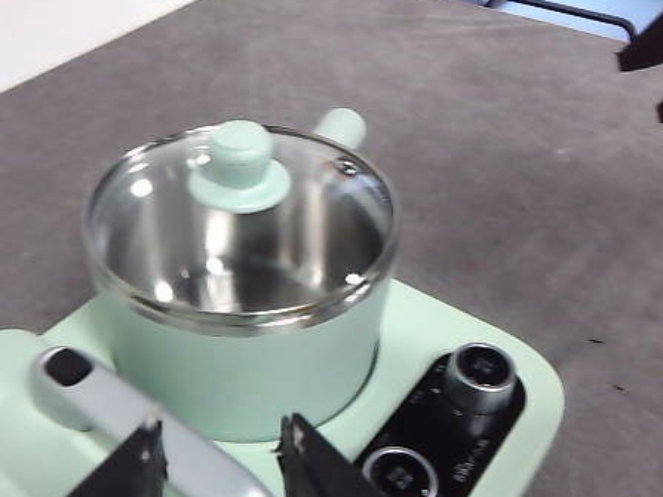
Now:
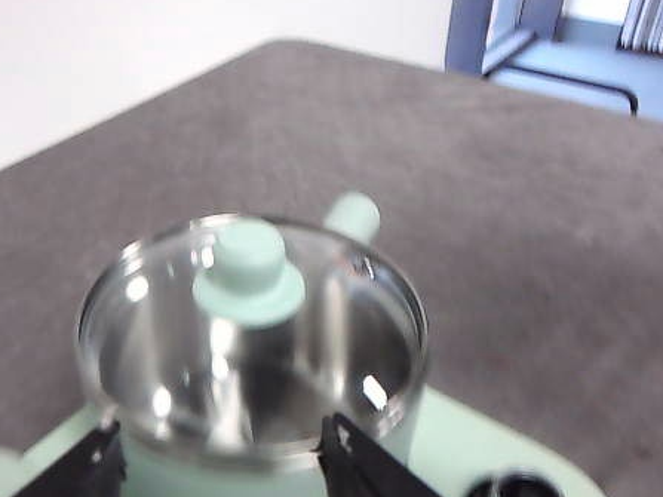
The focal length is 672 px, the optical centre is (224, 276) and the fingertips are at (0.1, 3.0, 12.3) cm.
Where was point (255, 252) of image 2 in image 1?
[246, 145]
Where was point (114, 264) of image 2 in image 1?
[119, 163]
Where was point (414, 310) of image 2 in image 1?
[387, 201]
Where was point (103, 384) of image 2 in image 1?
[111, 267]
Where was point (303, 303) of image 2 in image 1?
[287, 198]
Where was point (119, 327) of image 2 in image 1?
[125, 220]
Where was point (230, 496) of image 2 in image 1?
[223, 357]
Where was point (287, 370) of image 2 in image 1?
[272, 266]
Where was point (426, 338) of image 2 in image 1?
[397, 225]
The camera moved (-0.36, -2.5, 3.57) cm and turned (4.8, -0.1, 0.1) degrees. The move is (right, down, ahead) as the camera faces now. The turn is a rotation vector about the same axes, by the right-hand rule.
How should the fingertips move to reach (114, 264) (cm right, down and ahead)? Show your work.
Same point in image 1: (119, 163)
Lens distortion: small
Corrected for the turn = (119, 163) rotated by (-4.8, 0.1, -0.1) degrees = (121, 220)
Shift in y = 220 − 264 = -44 px
Pixels from centre = 220 − 276 = -56 px
Depth = (focal length × move down − pixels from centre × move ahead) / shift = (672 × (-2.5) − (-56) × 3.57) / (-44) = (-1680 − (-199.92)) / (-44) = -1480.08 / (-44) = 33.6 cm
Right of the camera = (x − centre x) × depth / focal length = (114 − 224) × 33.6 / 672 = -5.5 cm
Down from the camera = (y − centre y) × depth / focal length = (264 − 276) × 33.6 / 672 = -0.6 cm
Offset = (right, down, depth) − fingertips = (-5.5, -0.6, 33.6) − (0.1, 3.0, 12.3) = (-5.6, -3.6, 21.3) cm
Would the fingertips close on that exact spot? no
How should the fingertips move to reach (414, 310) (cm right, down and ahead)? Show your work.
Same point in image 1: (387, 201)
Lens distortion: small
Corrected for the turn = (387, 201) rotated by (-4.8, 0.1, -0.1) degrees = (387, 257)
Shift in y = 257 − 310 = -53 px
Pixels from centre = 257 − 276 = -19 px
Depth = (focal length × move down − pixels from centre × move ahead) / shift = (672 × (-2.5) − (-19) × 3.57) / (-53) = (-1680 − (-67.83)) / (-53) = -1612.17 / (-53) = 30.4 cm
Right of the camera = (x − centre x) × depth / focal length = (414 − 224) × 30.4 / 672 = 8.6 cm
Down from the camera = (y − centre y) × depth / focal length = (310 − 276) × 30.4 / 672 = 1.5 cm
Offset = (right, down, depth) − fingertips = (8.6, 1.5, 30.4) − (0.1, 3.0, 12.3) = (8.5, -1.5, 18.1) cm
Would the fingertips close on that exact spot? no
